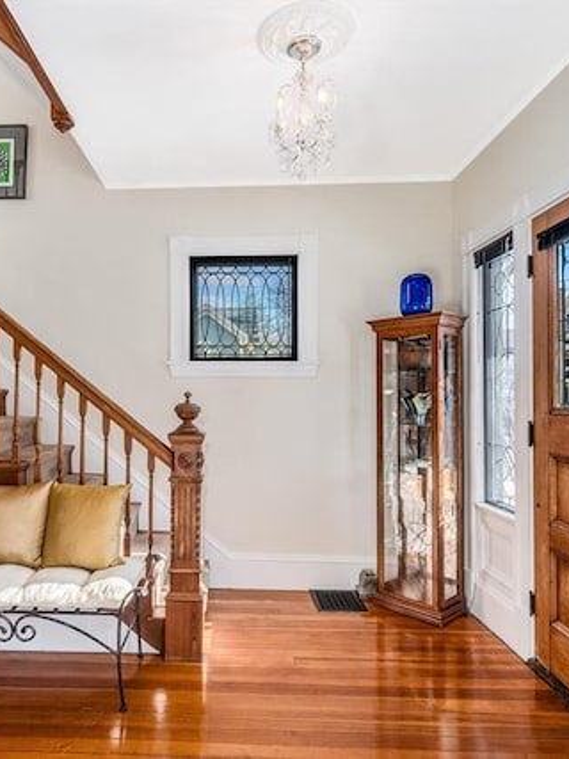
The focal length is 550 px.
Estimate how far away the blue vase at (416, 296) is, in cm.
322.9
